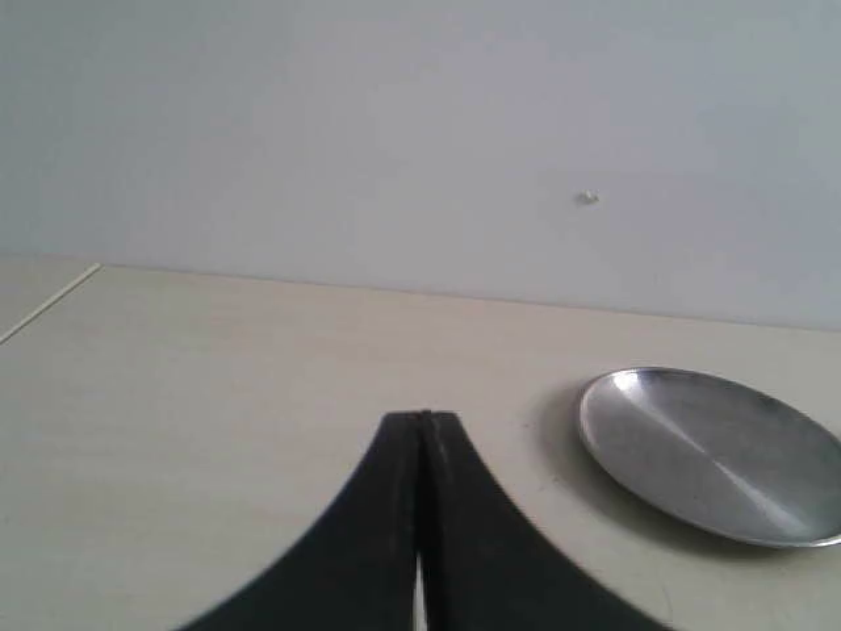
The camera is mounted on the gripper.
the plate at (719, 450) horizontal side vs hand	Right
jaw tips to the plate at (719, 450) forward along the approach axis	31 cm
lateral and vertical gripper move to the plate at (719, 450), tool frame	Right 22 cm; down 21 cm
